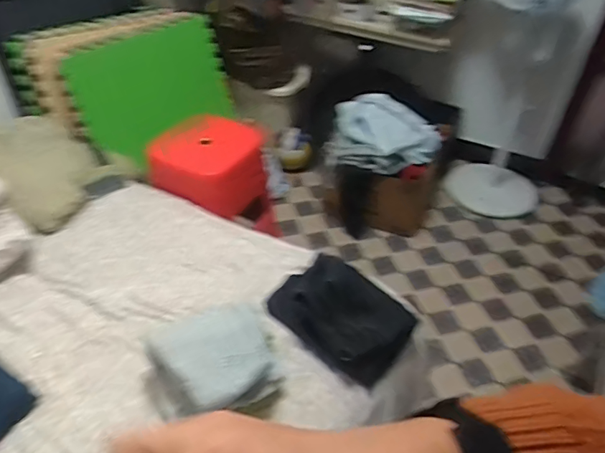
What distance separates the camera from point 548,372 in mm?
1585

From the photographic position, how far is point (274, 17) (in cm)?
198.2

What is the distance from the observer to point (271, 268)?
4.050ft

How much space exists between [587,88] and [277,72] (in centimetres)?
135.9

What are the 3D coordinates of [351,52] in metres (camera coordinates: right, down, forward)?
(0.196, -0.704, 2.025)

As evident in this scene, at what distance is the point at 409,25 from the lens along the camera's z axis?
6.136 ft

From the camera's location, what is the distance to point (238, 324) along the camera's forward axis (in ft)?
3.19

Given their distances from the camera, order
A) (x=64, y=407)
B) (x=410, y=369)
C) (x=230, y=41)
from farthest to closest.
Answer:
(x=230, y=41)
(x=410, y=369)
(x=64, y=407)

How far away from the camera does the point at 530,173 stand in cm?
214.3

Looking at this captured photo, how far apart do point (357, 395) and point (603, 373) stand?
2.550 feet

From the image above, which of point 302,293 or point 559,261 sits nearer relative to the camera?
point 302,293

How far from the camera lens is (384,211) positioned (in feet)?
6.14

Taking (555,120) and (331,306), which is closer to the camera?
(331,306)

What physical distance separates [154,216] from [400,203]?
2.971 ft

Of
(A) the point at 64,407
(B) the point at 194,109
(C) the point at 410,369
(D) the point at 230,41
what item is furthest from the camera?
(D) the point at 230,41

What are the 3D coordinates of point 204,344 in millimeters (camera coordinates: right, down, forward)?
(-184, 220, 921)

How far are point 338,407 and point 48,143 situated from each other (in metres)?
1.07

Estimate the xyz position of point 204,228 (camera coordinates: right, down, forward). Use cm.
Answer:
(-26.4, 0.5, 133.3)

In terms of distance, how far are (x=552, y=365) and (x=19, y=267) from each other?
1606 millimetres

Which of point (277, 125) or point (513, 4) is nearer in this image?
point (513, 4)

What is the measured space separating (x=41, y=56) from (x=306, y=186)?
1.09 m

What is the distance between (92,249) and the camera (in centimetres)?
128.2

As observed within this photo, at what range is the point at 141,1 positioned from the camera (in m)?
1.78
